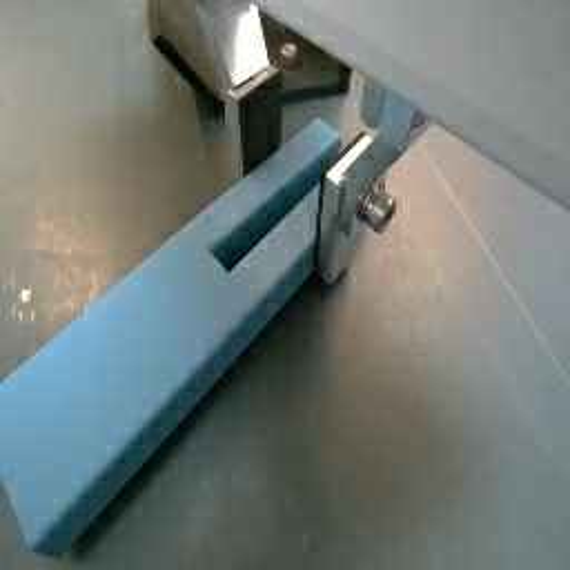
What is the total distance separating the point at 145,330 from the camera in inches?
4.19

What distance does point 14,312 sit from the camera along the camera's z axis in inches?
5.26

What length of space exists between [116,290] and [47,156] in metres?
0.10

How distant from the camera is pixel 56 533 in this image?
0.09 m

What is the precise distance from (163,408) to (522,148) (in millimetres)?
94

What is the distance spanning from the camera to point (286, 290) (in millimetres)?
125

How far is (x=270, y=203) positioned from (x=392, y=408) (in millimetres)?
73

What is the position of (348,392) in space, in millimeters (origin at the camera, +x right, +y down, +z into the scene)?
(25, 29, 123)

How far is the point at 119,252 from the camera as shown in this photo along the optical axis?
148 mm

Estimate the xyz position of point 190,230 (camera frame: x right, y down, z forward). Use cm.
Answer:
(-3.2, -1.5, 12.5)

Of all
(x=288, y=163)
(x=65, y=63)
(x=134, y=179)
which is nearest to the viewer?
(x=288, y=163)

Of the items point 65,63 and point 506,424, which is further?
point 65,63

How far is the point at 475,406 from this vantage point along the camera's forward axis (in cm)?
12.1

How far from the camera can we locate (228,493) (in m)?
0.11

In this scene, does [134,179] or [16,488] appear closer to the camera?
[16,488]

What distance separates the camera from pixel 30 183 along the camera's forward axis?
16.6 cm

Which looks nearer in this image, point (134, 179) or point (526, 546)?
point (526, 546)

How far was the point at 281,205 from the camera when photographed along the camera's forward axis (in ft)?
0.47

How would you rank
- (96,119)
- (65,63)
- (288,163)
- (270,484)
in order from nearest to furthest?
(270,484), (288,163), (96,119), (65,63)

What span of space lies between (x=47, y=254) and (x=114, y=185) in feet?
0.12

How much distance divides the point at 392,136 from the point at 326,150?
1.69 inches

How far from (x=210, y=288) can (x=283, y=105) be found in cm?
11.8

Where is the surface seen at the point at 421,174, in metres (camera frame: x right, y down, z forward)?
(0.073, -0.042, 0.176)
